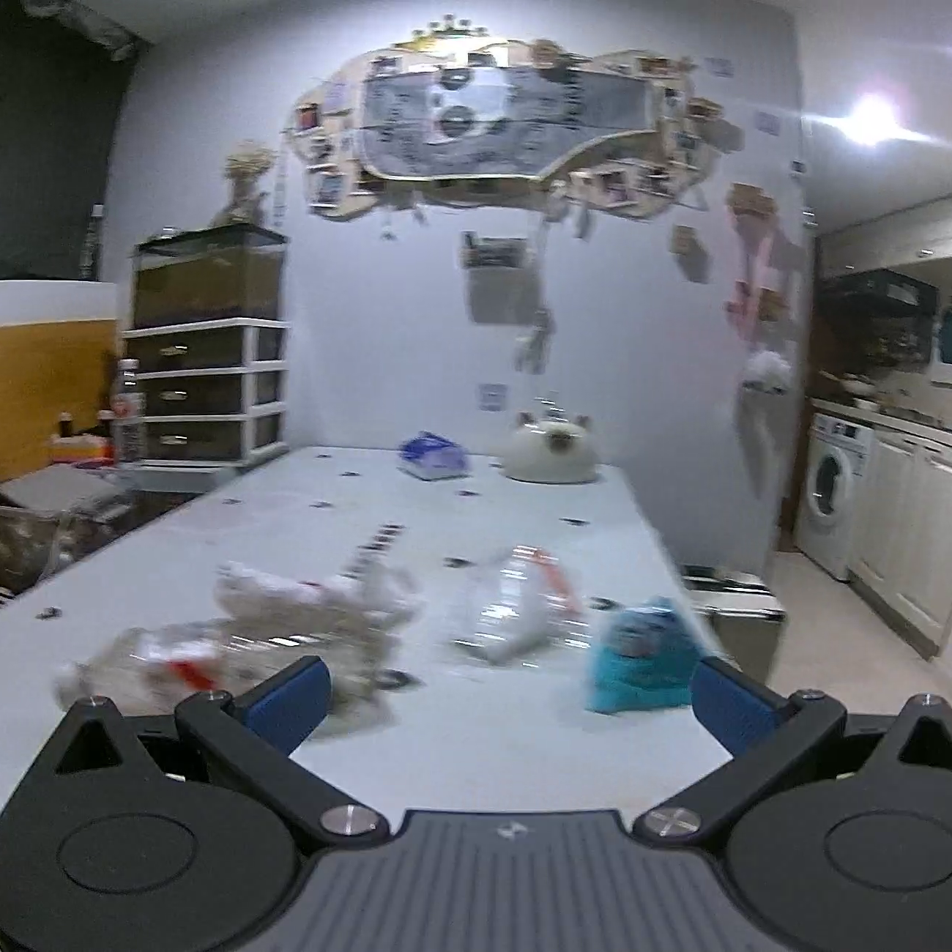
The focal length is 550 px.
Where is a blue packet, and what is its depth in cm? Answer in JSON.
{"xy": [432, 457], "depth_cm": 93.1}
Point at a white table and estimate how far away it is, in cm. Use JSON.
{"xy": [498, 740], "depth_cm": 32.5}
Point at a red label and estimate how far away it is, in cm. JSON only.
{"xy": [194, 673], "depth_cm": 27.6}
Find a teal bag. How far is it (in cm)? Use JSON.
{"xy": [640, 659], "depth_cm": 36.6}
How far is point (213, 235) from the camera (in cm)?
85.2
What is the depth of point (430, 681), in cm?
38.3
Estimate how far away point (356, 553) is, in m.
0.610
